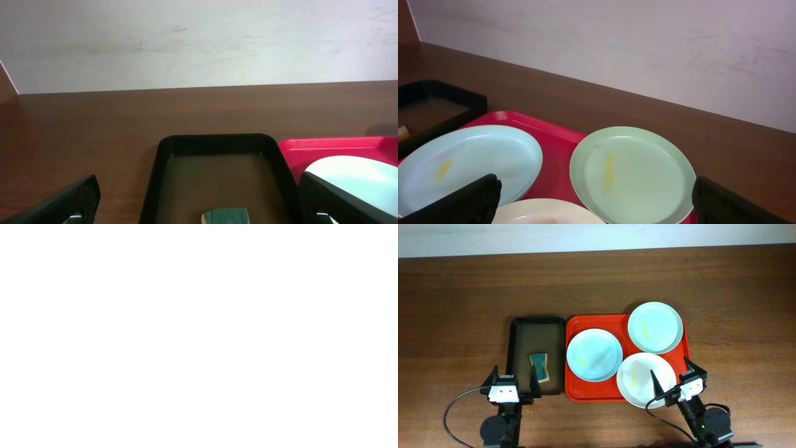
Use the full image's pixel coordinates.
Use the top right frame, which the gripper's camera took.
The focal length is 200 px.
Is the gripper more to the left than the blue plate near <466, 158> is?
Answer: no
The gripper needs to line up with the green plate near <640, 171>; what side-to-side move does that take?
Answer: Maybe 6.9 cm right.
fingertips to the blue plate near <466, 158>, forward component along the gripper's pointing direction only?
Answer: That'd be 17.2 cm.
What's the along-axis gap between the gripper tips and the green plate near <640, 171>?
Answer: 17.7 cm forward.
